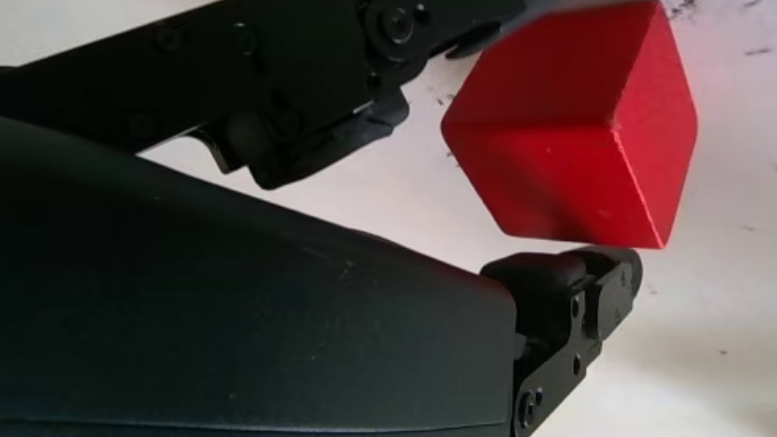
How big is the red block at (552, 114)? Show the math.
Physical size ≈ 7.0 cm
Edge pixels: (451, 105), (698, 129)
Size in pixels = sqrt((698 - 451)^2 + (129 - 105)^2) = 248 px
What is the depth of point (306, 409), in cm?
6.5
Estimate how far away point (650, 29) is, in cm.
15.3
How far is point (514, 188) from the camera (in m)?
0.162
